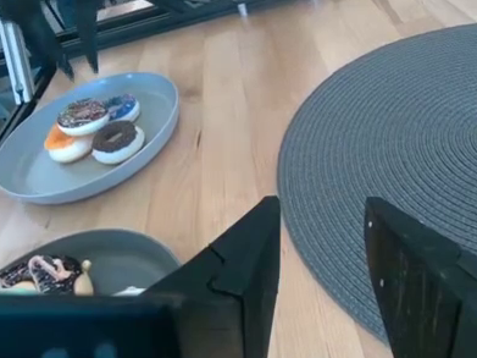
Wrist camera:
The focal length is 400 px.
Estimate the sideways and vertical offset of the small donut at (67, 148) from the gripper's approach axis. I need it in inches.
left: 8.9 inches, down: 2.9 inches
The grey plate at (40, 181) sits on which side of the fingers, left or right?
left
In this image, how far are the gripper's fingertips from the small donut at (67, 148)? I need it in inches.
14.1 inches
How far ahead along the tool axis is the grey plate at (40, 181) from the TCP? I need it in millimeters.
255 millimeters
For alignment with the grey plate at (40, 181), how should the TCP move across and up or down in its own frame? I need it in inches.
left: 9.9 inches, down: 4.0 inches
